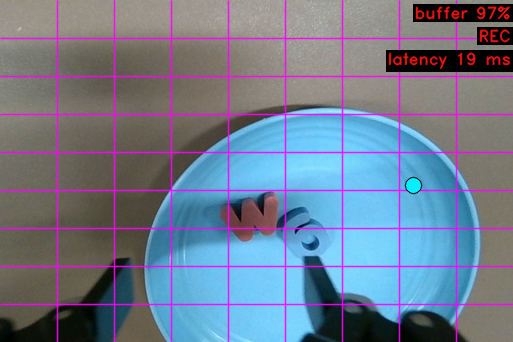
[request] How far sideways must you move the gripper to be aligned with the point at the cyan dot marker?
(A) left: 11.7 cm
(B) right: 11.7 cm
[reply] B
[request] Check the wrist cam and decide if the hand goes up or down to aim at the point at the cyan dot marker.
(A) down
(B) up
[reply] B
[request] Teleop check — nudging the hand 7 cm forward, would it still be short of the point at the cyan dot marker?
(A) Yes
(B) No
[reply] B
